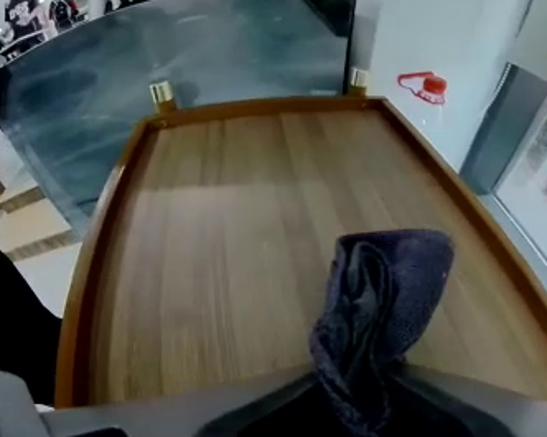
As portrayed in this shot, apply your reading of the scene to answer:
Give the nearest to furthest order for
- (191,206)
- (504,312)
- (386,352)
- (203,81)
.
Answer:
(386,352)
(504,312)
(191,206)
(203,81)

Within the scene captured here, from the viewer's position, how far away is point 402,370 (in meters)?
0.078

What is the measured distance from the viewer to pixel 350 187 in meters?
0.201

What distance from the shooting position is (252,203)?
198 mm

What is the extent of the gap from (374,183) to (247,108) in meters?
0.173

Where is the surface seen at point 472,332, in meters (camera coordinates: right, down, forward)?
(0.114, 0.069, 0.105)

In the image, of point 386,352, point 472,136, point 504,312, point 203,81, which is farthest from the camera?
point 472,136

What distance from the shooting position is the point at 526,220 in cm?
37.5

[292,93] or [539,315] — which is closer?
[539,315]

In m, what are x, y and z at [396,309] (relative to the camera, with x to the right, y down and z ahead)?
(0.048, 0.037, 0.087)

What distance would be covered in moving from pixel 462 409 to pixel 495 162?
55.8 centimetres

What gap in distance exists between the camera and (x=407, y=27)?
257mm

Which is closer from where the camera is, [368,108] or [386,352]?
[386,352]

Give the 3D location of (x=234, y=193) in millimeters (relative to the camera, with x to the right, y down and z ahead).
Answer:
(-31, -20, 208)

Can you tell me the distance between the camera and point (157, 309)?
5.87 inches

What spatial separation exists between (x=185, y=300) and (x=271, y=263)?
5.7 cm

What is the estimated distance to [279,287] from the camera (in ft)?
0.489

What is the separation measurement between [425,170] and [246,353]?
0.216 meters

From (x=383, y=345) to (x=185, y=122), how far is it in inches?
11.64

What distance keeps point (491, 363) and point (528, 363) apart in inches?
1.12

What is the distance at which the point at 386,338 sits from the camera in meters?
0.085

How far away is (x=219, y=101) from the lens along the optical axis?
0.329 meters
